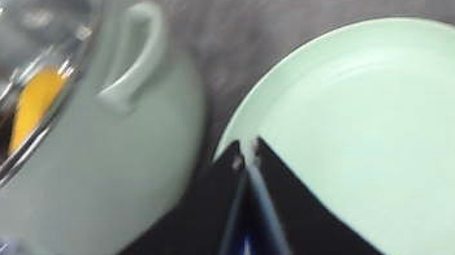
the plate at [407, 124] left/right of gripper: right
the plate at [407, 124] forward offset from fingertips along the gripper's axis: 20.2 cm
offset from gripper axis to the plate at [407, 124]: right by 9.8 cm; down by 10.6 cm
